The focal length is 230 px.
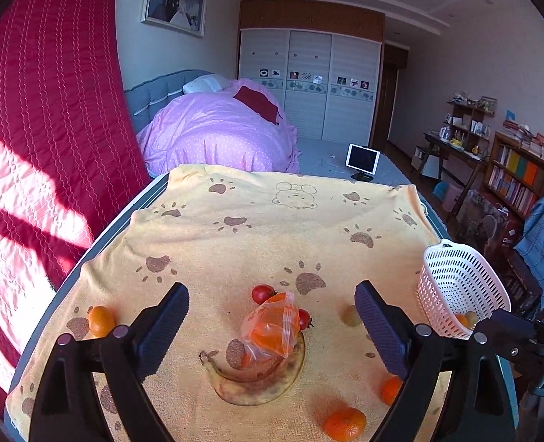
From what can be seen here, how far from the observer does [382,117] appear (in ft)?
15.404

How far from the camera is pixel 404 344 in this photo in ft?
0.202

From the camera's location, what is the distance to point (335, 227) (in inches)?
16.73

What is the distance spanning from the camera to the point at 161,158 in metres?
1.189

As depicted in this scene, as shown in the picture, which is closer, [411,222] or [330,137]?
[411,222]

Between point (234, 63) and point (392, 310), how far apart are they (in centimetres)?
405.4

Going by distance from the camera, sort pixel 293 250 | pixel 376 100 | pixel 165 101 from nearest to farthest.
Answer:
pixel 293 250
pixel 165 101
pixel 376 100

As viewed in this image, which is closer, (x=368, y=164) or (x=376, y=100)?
(x=368, y=164)

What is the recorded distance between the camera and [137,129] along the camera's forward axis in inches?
46.63

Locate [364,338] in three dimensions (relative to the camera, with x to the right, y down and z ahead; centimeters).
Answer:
(11.9, 15.2, 24.7)

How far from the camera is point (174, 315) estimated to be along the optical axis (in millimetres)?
91

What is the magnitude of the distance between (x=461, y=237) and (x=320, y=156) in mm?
1567

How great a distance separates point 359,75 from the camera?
2957 mm

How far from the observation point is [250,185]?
543mm

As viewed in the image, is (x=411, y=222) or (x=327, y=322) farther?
(x=411, y=222)

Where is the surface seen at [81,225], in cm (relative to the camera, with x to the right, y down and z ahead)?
(-76.2, 1.8, 66.9)

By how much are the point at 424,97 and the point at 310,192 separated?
425.2cm

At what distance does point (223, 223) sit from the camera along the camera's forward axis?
41.5 cm

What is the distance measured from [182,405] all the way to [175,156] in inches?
46.39

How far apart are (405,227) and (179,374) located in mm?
488

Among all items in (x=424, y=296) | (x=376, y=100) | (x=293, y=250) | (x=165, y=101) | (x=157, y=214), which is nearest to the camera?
(x=424, y=296)

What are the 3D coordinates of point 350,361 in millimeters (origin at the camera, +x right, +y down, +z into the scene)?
(94, 168, 222)

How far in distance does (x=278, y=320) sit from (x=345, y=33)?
408.8cm
